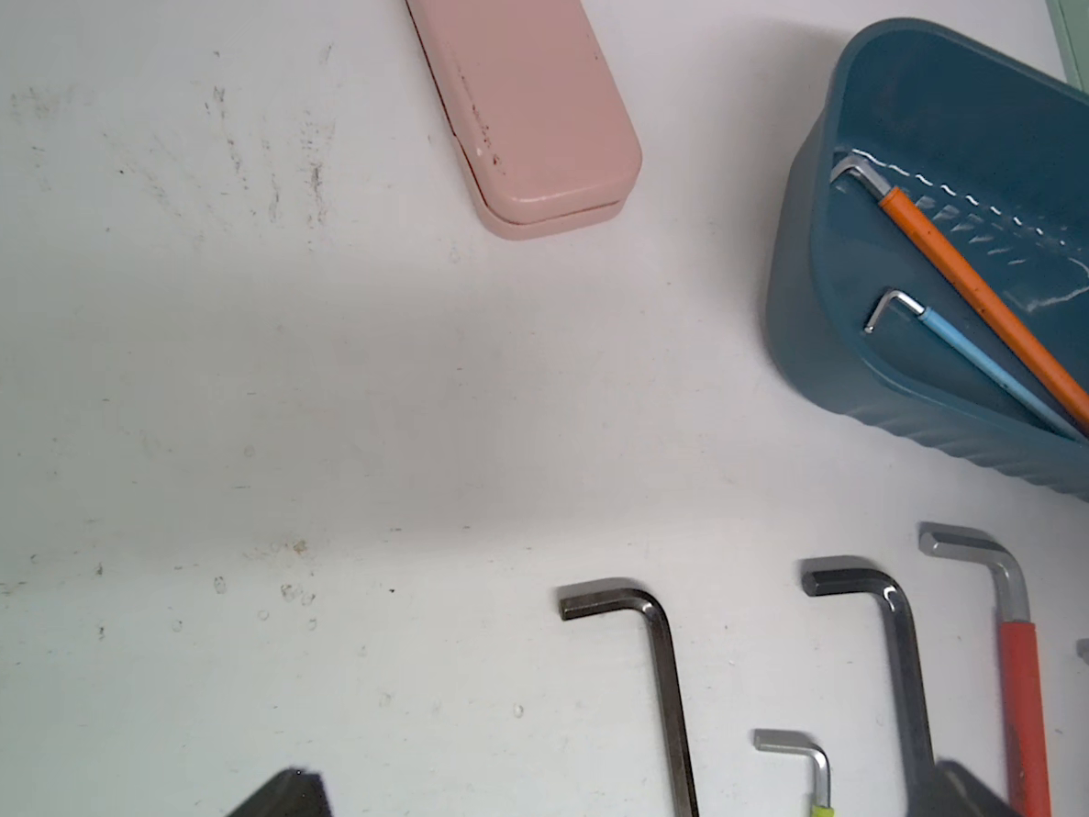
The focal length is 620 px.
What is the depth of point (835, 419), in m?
0.290
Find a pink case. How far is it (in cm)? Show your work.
Position in the image: (520, 71)
Edge pixels: (433, 80), (589, 25)
Size in the image = √((589 - 433)² + (80 - 25)²) = 165 px
Actual size ≈ 7.1 cm
Distance from the camera = focal length · actual size / size in the image = 620 · 7.1 / 165 = 26.7 cm
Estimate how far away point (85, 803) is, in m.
0.194
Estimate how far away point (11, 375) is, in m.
0.214
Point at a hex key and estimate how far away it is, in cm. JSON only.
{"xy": [630, 598], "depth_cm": 24.2}
